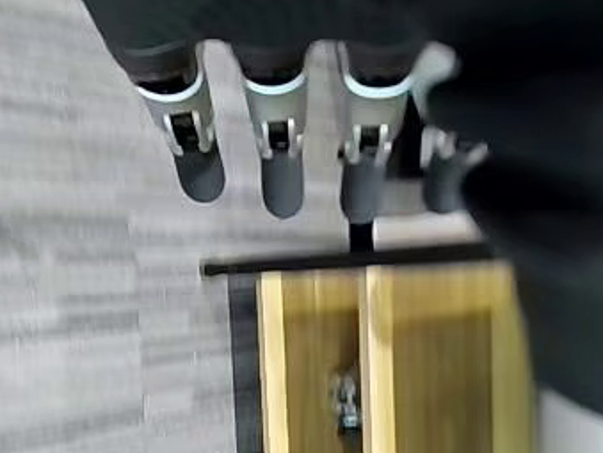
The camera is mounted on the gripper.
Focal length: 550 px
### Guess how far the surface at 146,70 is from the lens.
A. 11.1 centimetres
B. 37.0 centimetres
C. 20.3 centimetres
A.

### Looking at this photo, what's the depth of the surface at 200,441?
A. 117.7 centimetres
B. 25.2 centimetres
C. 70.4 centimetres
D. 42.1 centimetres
C.

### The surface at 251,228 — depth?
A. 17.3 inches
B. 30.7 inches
B.

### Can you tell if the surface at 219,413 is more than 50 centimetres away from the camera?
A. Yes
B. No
A.

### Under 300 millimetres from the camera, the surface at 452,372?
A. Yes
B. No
B.

